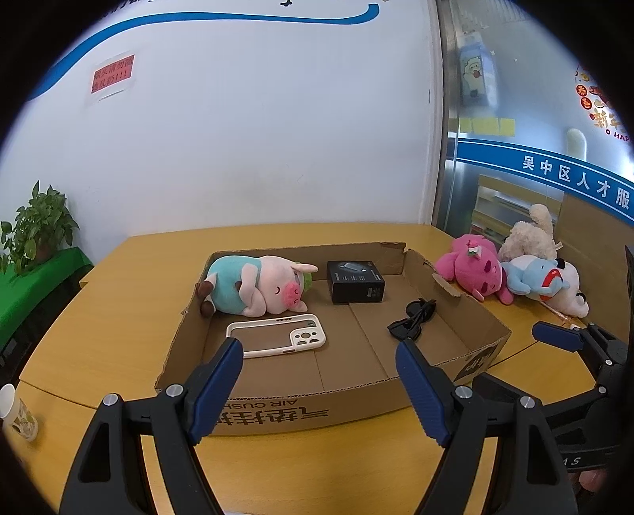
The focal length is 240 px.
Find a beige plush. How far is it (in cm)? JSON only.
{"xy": [527, 238], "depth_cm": 46.4}
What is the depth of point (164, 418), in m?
0.058
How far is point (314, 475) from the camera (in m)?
0.188
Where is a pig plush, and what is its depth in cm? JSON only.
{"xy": [241, 285], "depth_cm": 36.7}
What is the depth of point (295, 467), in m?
0.196
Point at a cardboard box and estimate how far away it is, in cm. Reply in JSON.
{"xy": [346, 380], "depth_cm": 30.4}
